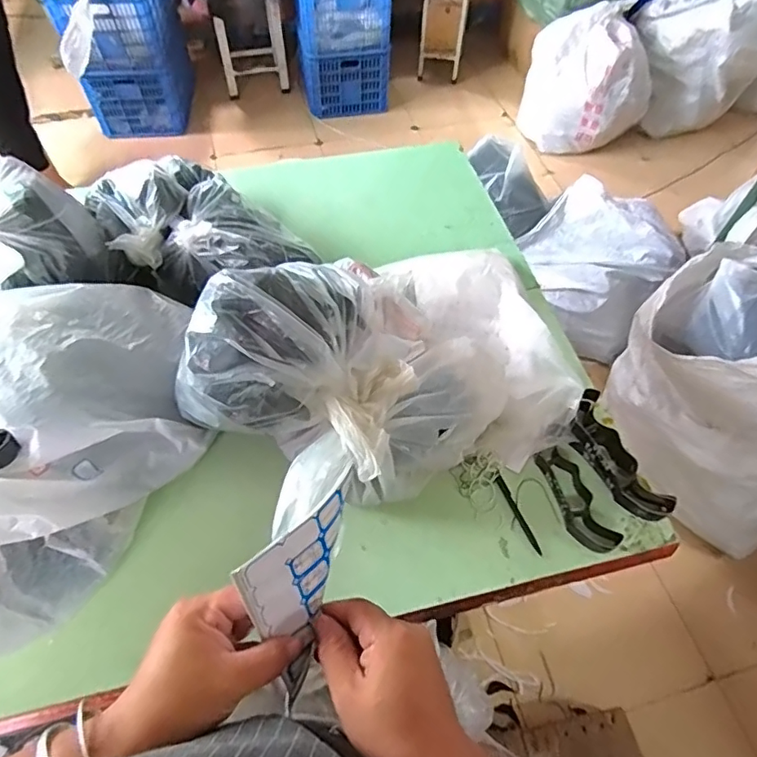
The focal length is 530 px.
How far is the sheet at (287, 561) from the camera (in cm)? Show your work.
Edges: (231, 580), (349, 475)
True span parallel to the image plane ≈ 10.9 cm
Apparent span = √((349 - 231)² + (580 - 475)²) = 158 px
Depth = focal length × true span / apparent span = 530 × 10.9 / 158 = 36.6 cm
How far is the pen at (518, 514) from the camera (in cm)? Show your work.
Edges: (495, 475), (540, 556)
True span parallel to the image plane ≈ 14.3 cm
Apparent span = √((540 - 495)² + (556 - 475)²) = 93 px
Depth = focal length × true span / apparent span = 530 × 14.3 / 93 = 81.5 cm
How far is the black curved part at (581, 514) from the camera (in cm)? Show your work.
Edges: (541, 451), (607, 552)
True span parallel to the image plane ≈ 18.5 cm
Apparent span = √((607 - 541)² + (552 - 451)²) = 121 px
Depth = focal length × true span / apparent span = 530 × 18.5 / 121 = 81.0 cm
